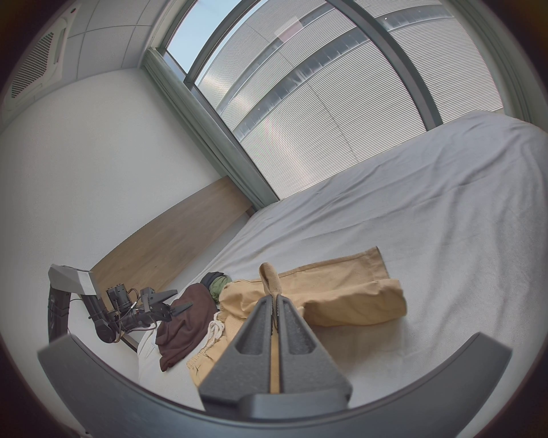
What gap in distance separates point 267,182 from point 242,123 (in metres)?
0.590

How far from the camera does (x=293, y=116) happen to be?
949 mm

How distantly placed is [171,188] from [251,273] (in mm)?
993

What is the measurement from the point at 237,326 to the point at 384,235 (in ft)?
1.252

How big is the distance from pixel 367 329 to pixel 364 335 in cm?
1.0

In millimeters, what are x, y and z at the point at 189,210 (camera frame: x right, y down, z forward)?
(-636, -69, 1035)

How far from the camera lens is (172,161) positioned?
1082 mm

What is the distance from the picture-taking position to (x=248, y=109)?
3.496 ft

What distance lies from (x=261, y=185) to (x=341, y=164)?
2.271ft

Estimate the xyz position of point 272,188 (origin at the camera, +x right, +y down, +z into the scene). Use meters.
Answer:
(-0.013, -0.291, 1.388)

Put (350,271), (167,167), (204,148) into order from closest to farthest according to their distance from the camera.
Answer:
(350,271), (167,167), (204,148)

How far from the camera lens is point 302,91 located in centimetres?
81.1

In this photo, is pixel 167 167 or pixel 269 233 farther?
pixel 167 167

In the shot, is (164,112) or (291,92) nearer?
(291,92)

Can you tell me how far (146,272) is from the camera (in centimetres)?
69.6

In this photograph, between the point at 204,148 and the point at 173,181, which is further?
the point at 204,148

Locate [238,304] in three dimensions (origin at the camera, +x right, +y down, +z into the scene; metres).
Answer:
(-0.083, 0.202, 0.317)

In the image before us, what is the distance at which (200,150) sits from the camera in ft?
4.316

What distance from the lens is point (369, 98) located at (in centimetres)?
66.6

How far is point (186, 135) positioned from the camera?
4.078 feet

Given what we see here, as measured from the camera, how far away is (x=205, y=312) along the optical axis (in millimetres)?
424

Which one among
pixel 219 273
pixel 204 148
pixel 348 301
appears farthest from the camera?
pixel 204 148

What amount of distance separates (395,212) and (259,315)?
15.51 inches
